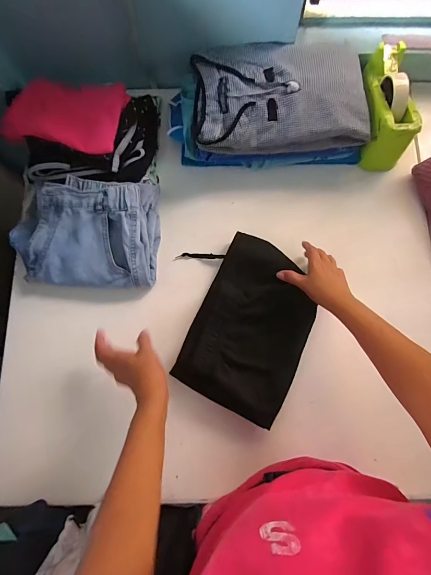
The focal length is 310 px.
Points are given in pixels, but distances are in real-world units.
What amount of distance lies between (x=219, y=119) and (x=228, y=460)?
1.960 ft

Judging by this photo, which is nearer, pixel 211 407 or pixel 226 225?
pixel 211 407

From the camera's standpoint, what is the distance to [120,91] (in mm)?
575

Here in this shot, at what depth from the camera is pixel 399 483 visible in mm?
480

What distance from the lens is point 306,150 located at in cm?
57.3

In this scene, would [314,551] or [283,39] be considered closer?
[314,551]

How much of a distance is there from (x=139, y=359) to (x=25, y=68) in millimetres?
599

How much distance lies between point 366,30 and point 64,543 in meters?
1.01

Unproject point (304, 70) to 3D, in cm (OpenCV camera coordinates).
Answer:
(15.9, -38.8, 54.1)

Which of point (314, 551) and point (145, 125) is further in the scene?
point (145, 125)

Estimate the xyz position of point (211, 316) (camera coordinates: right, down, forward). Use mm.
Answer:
(-7, 50, 525)

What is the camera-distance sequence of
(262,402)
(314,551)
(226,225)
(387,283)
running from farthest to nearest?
(226,225) → (387,283) → (262,402) → (314,551)

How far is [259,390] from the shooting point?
0.50 m

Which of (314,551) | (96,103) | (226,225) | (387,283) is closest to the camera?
(314,551)

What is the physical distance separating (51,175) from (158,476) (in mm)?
562

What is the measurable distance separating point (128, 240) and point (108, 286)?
0.09 meters

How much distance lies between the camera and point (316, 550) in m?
0.23

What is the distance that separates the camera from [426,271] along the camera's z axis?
0.56m

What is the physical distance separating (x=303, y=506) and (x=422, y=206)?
55.9 cm

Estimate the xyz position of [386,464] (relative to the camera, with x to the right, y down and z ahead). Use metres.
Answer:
(0.278, 0.286, 0.492)

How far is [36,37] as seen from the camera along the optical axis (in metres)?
0.56

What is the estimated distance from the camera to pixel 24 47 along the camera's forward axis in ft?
1.89

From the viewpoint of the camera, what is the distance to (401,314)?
0.59 m
